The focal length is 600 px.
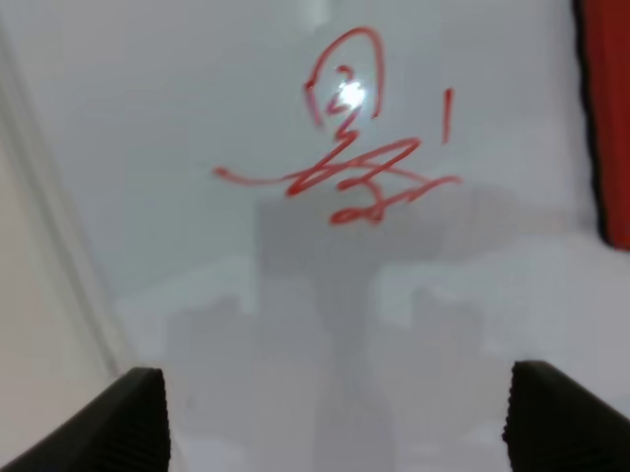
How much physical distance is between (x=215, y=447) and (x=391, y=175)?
0.432 feet

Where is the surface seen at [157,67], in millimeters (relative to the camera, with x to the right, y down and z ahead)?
(-60, -63, 232)

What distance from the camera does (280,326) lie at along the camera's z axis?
240 mm

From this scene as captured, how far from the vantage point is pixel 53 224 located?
23.6 centimetres

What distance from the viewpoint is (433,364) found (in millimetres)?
241

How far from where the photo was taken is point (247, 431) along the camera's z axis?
9.64 inches

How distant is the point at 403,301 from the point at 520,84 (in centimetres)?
9.7

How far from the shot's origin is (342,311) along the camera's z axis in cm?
23.9

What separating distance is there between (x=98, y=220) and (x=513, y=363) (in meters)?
0.174

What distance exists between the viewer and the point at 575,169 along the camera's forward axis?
0.772 feet

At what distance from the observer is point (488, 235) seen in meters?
0.235

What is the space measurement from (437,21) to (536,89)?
0.047m

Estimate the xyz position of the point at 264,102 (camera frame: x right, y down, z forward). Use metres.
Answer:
(-0.019, -0.050, 0.233)

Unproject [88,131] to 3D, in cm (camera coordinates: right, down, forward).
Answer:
(-8.7, -3.9, 23.4)

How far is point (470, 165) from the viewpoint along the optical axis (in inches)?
9.20

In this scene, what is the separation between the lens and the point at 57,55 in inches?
9.10

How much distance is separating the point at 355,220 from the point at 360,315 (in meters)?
0.038

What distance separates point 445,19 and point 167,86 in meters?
0.110
